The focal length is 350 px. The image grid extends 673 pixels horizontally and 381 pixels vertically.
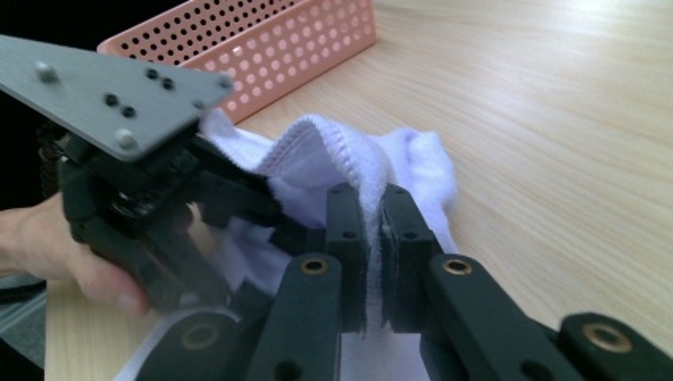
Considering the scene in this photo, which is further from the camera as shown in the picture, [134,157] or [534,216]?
[534,216]

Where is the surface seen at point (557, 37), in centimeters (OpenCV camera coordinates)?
(21.6, -14.9, 33.3)

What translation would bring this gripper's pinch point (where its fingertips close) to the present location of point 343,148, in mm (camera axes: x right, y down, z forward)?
(-6, -22, 17)

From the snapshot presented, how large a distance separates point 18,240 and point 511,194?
297 mm

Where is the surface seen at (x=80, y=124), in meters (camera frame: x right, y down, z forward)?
(-0.095, -0.024, 0.128)

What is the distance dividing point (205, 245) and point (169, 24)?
0.355 metres

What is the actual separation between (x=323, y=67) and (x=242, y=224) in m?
0.225

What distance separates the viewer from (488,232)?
0.698 ft

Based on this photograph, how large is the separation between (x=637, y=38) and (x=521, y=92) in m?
0.118

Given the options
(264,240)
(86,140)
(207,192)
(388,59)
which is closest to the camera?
(86,140)

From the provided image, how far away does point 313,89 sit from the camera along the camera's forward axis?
0.384 m

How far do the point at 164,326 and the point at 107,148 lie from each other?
0.473ft

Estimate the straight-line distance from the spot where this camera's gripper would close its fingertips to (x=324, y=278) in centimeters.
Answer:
4.9

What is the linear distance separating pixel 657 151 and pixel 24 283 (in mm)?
1795

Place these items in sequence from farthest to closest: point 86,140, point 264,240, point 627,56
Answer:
point 627,56, point 264,240, point 86,140

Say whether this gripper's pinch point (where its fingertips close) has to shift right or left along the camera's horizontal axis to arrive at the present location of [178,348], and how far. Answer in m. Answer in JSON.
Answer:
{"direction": "left", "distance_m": 0.032}

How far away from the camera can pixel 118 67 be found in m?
0.142

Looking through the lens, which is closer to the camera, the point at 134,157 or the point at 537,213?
the point at 134,157

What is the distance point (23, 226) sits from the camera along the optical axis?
0.192 metres

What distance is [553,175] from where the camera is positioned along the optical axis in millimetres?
229

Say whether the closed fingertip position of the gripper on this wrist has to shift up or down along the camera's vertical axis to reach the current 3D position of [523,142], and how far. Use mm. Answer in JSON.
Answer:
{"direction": "up", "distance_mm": 42}

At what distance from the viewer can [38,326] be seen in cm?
116.1

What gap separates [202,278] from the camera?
163 mm

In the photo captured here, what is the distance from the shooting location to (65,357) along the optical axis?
0.754 feet

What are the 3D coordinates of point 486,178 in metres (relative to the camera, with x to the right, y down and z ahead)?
(0.105, -0.008, 0.241)

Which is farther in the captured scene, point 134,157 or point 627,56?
point 627,56

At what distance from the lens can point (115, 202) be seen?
160 mm
